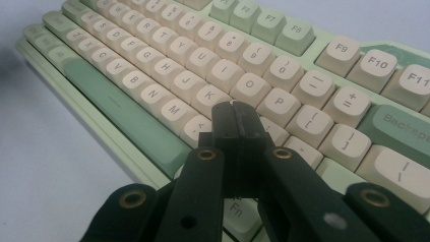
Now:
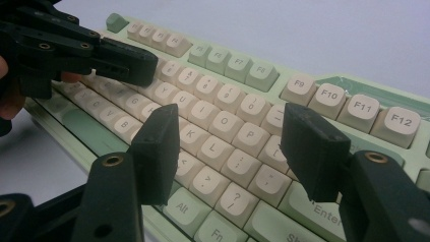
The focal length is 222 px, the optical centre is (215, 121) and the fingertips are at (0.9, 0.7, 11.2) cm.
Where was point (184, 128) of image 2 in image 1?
[202, 89]
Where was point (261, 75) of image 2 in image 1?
[296, 35]
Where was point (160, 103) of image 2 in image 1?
[175, 59]
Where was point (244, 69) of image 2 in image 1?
[276, 27]
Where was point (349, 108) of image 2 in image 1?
[401, 80]
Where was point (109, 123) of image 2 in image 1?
[116, 77]
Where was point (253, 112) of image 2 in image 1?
[284, 76]
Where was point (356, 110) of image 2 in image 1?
[409, 83]
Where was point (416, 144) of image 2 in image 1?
out of view
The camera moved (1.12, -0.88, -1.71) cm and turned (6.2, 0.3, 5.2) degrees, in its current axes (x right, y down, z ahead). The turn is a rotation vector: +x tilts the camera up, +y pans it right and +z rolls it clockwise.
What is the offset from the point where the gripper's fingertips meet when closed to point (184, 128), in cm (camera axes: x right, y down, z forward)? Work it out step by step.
Same point in image 1: (202, 89)
Lens distortion: small
Corrected for the turn = (202, 89) rotated by (-6.2, -0.3, -5.2) degrees = (199, 115)
Shift in x = 199 − 184 = 15 px
Pixels from centre = 199 − 215 = -16 px
Depth = (focal length × move right − pixels from centre × move ahead) ÷ shift = (222 × 1.12 − (-16) × (-1.71)) ÷ 15 = (248.64 − 27.36) ÷ 15 = 221.28 ÷ 15 = 14.8 cm
Right of the camera = (x − centre x) × depth ÷ focal length = (184 − 215) × 14.8 ÷ 222 = -2.1 cm
Down from the camera = (y − centre y) × depth ÷ focal length = (128 − 121) × 14.8 ÷ 222 = 0.5 cm
From the fingertips = (right, down, depth) − fingertips = (-2.1, 0.5, 14.8) − (0.9, 0.7, 11.2) = (-3.0, -0.2, 3.6) cm
Between the fingers? no
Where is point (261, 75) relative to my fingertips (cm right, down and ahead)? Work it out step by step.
Same point in image 1: (296, 35)
Lens distortion: small
Corrected for the turn = (296, 35) rotated by (-6.2, -0.3, -5.2) degrees = (285, 55)
Shift in x = 285 − 261 = 24 px
Pixels from centre = 285 − 215 = 70 px
Depth = (focal length × move right − pixels from centre × move ahead) ÷ shift = (222 × 1.12 − 70 × (-1.71)) ÷ 24 = (248.64 − (-119.7)) ÷ 24 = 368.34 ÷ 24 = 15.3 cm
Right of the camera = (x − centre x) × depth ÷ focal length = (261 − 215) × 15.3 ÷ 222 = 3.2 cm
Down from the camera = (y − centre y) × depth ÷ focal length = (75 − 121) × 15.3 ÷ 222 = -3.2 cm
From the fingertips = (right, down, depth) − fingertips = (3.2, -3.2, 15.3) − (0.9, 0.7, 11.2) = (2.3, -3.9, 4.1) cm
Between the fingers? no
